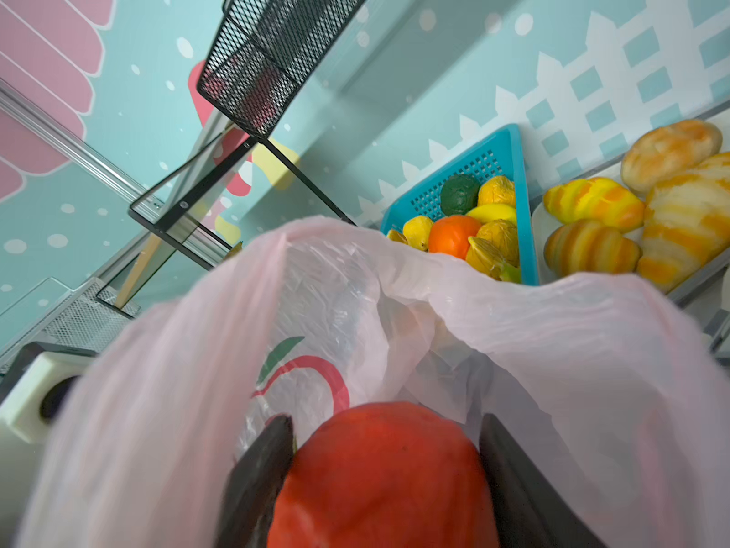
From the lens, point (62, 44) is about 0.58 m away.
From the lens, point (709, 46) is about 0.32 m away.
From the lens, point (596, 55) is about 0.35 m away.
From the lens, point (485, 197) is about 0.44 m away.
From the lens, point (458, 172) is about 0.50 m away.
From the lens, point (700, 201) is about 0.23 m away.
